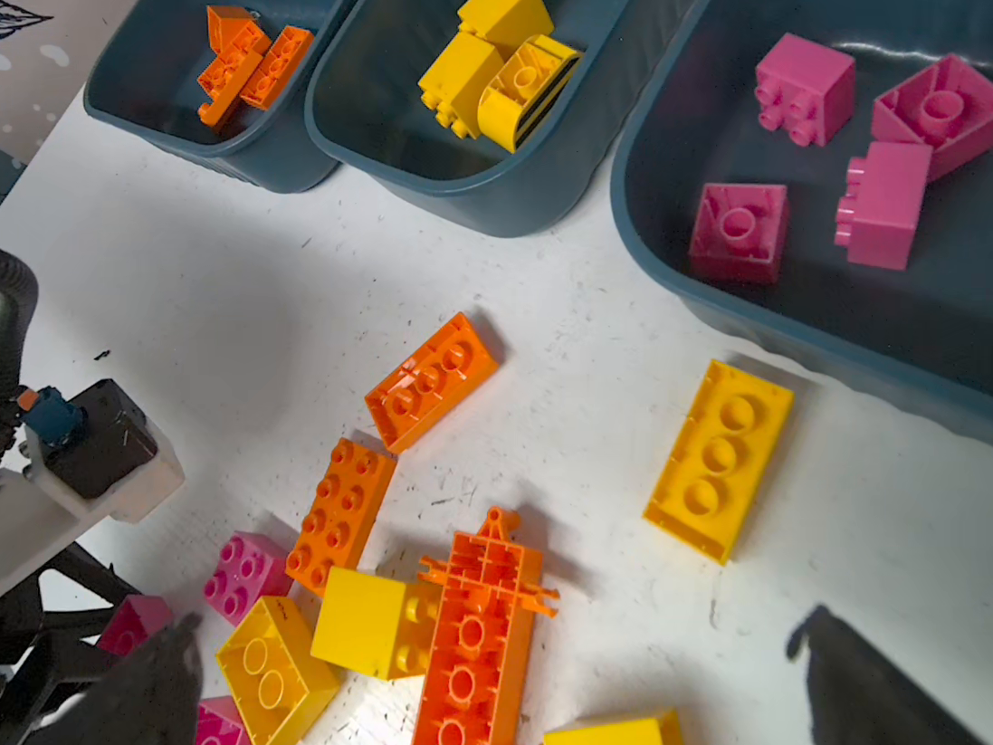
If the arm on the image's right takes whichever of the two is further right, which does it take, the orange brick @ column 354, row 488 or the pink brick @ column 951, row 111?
the pink brick

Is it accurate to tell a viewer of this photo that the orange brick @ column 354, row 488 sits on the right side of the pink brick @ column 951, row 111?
no

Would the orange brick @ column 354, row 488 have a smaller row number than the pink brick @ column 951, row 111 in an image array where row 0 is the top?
no

